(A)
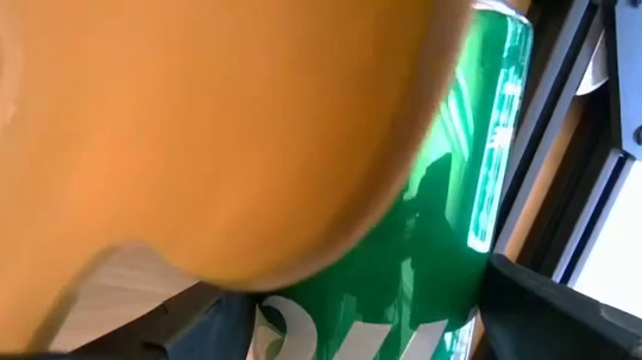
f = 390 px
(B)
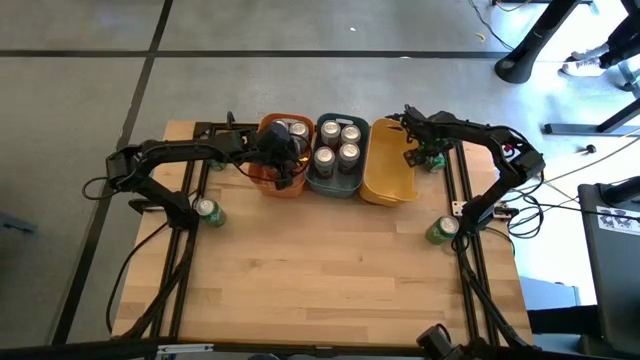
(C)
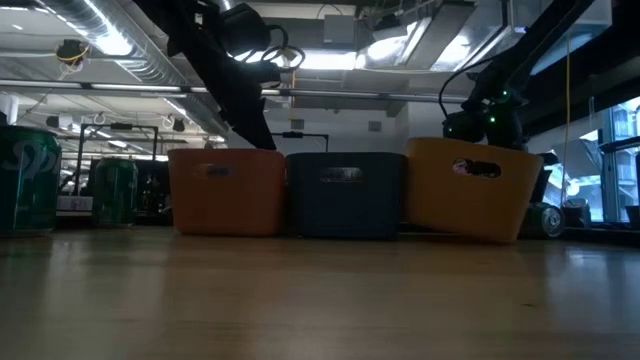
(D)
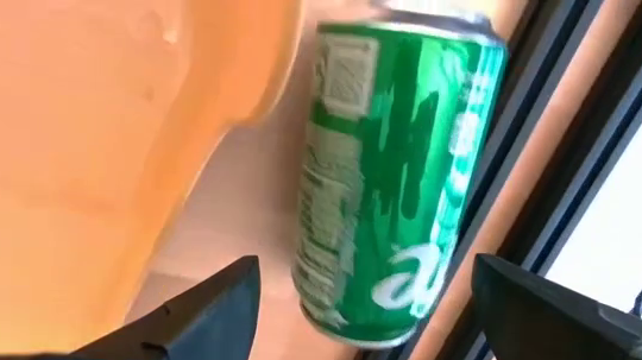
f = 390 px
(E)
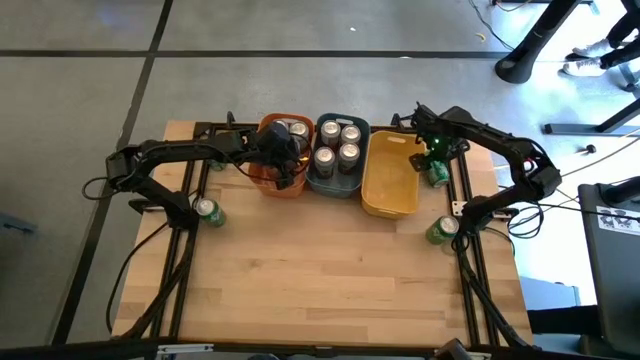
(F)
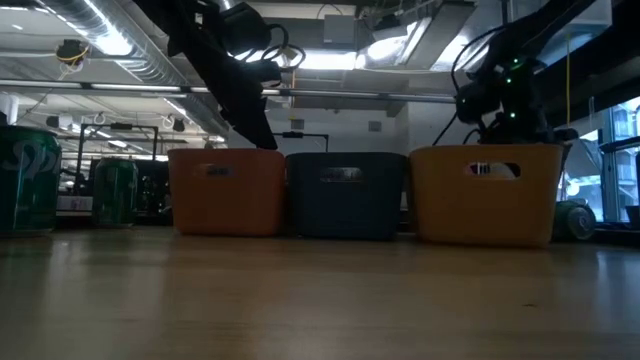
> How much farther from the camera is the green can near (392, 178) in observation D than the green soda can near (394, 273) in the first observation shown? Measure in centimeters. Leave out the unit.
3.3
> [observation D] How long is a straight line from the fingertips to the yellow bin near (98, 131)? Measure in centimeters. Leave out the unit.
12.3
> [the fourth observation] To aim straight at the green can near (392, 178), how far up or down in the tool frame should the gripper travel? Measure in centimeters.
2.5 up
